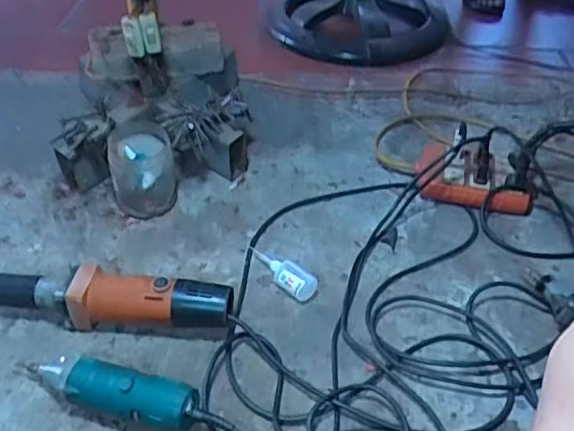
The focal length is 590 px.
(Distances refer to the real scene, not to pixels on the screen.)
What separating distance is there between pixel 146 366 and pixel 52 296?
149 millimetres

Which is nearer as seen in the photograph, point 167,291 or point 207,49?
point 167,291

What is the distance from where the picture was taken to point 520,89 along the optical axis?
3.873 feet

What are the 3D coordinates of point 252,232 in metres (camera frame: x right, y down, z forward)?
(-0.053, 0.027, 0.907)

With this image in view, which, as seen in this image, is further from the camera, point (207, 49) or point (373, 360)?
point (207, 49)

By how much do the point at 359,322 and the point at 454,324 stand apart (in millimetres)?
124

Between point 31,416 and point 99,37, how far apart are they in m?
0.666

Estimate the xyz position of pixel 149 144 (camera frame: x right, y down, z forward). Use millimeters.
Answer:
(-215, -111, 926)

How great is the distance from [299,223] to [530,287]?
1.112ft

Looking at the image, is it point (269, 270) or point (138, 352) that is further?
point (269, 270)

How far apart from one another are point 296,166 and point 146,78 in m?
0.287

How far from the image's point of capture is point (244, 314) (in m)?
0.778

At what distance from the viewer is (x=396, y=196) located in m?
0.960

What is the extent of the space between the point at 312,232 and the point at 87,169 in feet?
1.203

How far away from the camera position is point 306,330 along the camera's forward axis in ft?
2.514

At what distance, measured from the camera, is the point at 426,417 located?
2.184 ft

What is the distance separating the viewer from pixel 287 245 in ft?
2.860

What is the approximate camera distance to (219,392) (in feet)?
2.252

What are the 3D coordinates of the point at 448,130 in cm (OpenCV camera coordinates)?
(29.1, -15.3, 107.0)

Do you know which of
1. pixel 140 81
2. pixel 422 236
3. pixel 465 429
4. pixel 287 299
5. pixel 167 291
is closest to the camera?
pixel 465 429

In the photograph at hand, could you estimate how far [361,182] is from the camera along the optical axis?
3.218ft

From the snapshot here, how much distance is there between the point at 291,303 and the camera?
79.3cm

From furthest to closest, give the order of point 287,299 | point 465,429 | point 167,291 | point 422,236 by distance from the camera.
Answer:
point 422,236, point 287,299, point 167,291, point 465,429
